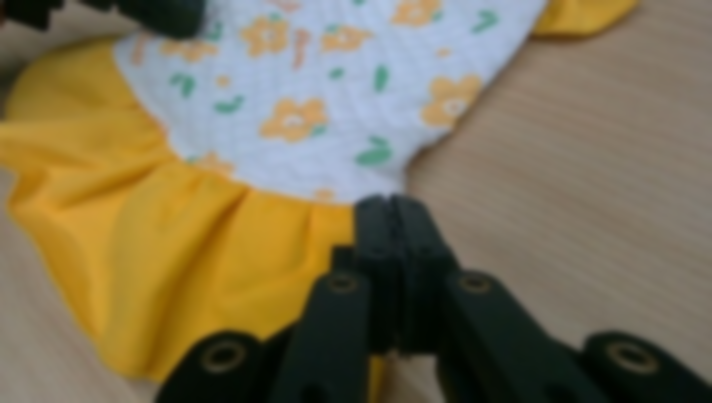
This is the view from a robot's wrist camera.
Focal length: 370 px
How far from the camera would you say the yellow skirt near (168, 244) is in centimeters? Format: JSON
{"result_cm": 12.7}

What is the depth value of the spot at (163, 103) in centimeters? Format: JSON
{"result_cm": 18.4}

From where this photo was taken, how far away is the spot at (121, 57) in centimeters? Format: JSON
{"result_cm": 20.2}

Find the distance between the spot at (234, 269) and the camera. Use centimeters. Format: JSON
{"result_cm": 12.3}

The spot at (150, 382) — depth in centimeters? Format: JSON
{"result_cm": 12.3}

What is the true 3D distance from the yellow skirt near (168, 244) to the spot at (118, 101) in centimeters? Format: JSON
{"result_cm": 11.2}

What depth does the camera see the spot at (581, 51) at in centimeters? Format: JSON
{"result_cm": 18.0}

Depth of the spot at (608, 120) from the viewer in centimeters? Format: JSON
{"result_cm": 15.6}

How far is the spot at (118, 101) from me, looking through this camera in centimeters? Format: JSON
{"result_cm": 19.2}

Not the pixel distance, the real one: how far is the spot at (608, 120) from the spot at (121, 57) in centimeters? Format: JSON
{"result_cm": 24.8}

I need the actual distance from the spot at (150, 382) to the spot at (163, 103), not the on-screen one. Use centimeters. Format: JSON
{"result_cm": 13.0}

